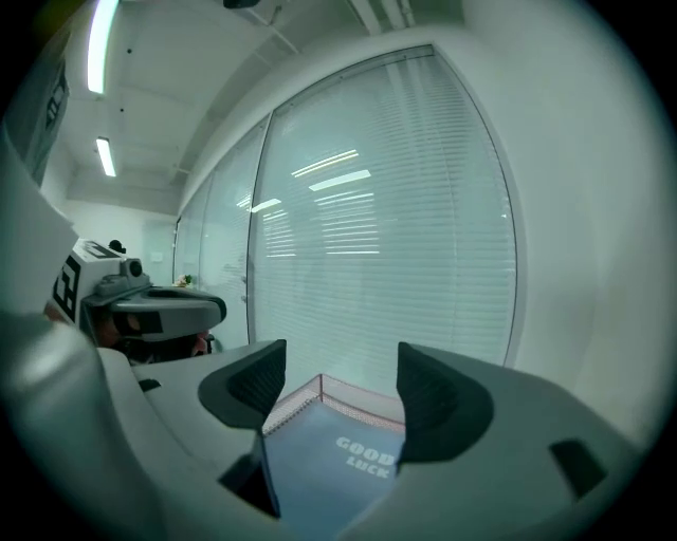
<question>Between the point at x=325, y=358 and the point at x=229, y=167, which is further from where the shot was taken?
(A) the point at x=229, y=167 (B) the point at x=325, y=358</question>
<answer>(A) the point at x=229, y=167</answer>
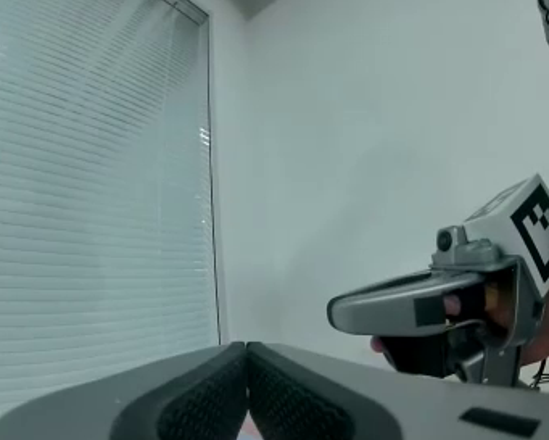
<question>Between the point at x=20, y=184 and the point at x=239, y=55, which is further from where the shot was taken?
(A) the point at x=239, y=55 (B) the point at x=20, y=184</question>
<answer>(A) the point at x=239, y=55</answer>
